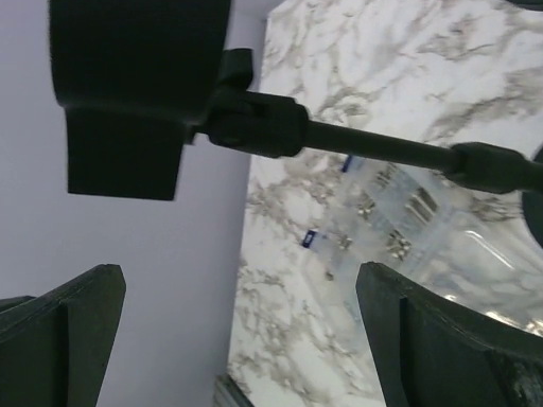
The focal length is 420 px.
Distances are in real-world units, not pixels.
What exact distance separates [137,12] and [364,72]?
0.468 m

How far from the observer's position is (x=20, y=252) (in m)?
0.688

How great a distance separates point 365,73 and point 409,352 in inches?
18.62

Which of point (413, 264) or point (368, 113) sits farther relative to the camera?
point (368, 113)

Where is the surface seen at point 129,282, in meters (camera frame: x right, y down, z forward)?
(-0.267, 0.149, 0.770)

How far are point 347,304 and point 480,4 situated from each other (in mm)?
338

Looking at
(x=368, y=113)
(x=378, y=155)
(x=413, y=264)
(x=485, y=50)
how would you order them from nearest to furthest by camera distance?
(x=378, y=155) < (x=485, y=50) < (x=413, y=264) < (x=368, y=113)

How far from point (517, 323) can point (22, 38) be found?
77.9 centimetres

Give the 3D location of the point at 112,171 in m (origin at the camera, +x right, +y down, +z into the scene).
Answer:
(-0.056, -0.011, 0.146)

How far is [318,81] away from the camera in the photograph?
2.026 feet

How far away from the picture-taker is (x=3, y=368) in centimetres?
7.6

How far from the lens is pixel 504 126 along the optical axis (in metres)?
0.352

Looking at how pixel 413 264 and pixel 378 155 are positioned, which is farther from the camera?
pixel 413 264

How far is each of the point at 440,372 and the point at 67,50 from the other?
109 millimetres

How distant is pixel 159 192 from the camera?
15.8 cm

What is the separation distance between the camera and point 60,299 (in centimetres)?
10.3

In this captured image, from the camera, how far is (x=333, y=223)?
0.529 metres

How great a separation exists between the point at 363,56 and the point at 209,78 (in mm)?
469

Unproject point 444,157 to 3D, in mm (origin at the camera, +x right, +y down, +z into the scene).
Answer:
(83, -22, 203)

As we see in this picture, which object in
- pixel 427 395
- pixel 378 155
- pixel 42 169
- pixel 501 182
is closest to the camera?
pixel 427 395

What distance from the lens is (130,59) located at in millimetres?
101

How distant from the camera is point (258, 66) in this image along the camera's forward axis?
2.719 ft
